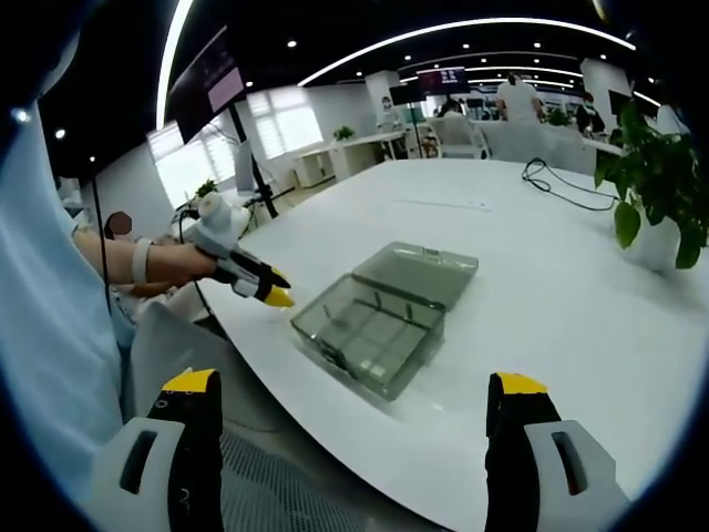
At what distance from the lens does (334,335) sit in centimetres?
31.6

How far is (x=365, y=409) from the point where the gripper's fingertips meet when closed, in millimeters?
124

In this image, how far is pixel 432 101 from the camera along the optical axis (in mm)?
3402

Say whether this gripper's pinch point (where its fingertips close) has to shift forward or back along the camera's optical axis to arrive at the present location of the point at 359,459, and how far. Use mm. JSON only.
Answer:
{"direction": "forward", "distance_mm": 46}

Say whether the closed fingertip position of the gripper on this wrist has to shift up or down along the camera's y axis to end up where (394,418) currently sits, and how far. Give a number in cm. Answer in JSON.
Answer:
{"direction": "down", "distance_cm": 8.6}

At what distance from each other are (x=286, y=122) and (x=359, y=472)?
558.9 centimetres

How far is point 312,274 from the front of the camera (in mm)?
460

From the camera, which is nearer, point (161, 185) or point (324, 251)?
point (324, 251)

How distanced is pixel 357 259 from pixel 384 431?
0.327 m

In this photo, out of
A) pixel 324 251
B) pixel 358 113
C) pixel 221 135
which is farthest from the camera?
pixel 358 113

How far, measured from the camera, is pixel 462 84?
174.9cm

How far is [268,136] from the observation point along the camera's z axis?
4146mm

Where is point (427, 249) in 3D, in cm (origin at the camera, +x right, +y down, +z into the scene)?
(11.7, -3.5, 37.0)

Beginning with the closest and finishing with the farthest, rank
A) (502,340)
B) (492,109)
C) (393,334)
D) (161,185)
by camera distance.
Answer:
(502,340)
(393,334)
(161,185)
(492,109)

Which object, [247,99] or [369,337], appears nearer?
[369,337]

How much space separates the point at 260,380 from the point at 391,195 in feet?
2.139

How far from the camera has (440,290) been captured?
0.964 ft

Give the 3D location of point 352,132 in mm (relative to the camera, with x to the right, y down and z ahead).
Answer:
(-45, -2531, 3752)

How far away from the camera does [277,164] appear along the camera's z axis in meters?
4.445

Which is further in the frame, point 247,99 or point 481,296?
point 247,99

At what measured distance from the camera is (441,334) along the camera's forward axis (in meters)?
0.260

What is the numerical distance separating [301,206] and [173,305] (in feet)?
2.469

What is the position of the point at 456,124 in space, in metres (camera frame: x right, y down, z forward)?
(0.868, -1.252, 1.585)

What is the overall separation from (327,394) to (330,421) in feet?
0.120

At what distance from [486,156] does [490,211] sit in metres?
1.541

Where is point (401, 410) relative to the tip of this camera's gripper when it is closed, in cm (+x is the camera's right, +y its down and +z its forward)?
(4.3, 8.0, 8.0)

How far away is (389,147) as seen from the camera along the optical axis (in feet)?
11.824
